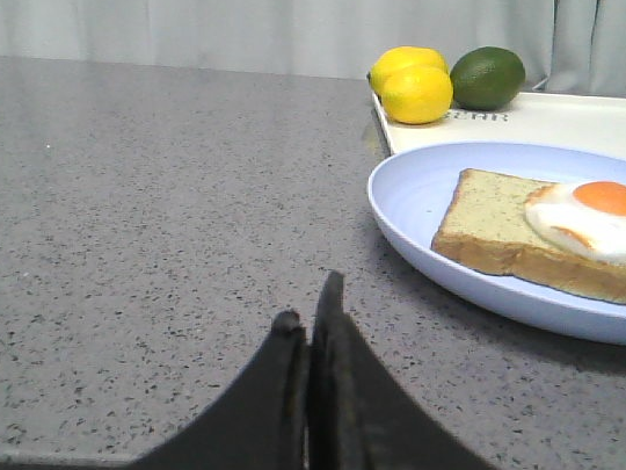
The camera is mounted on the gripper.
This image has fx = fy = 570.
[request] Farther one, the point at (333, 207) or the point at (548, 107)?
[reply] point at (548, 107)
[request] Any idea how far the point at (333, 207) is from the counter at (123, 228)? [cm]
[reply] 13.2
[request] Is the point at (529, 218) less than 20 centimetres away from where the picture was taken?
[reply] No
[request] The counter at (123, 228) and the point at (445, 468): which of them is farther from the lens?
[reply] counter at (123, 228)
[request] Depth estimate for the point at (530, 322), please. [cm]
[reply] 24.8
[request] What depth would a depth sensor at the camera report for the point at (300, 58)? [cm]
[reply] 75.2
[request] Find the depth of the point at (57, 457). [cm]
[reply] 18.8
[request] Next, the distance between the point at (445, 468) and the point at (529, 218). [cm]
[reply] 26.3
